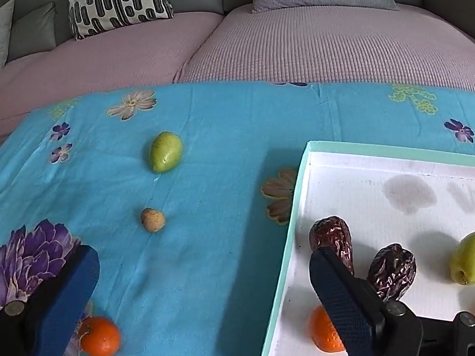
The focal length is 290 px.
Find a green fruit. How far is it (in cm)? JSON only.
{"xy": [165, 155], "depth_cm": 31.2}
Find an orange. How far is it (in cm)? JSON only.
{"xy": [325, 336], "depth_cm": 14.7}
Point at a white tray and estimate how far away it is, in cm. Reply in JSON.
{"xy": [421, 200], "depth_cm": 21.4}
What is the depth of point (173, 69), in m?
0.588
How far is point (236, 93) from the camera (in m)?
0.399
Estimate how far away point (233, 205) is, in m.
0.270
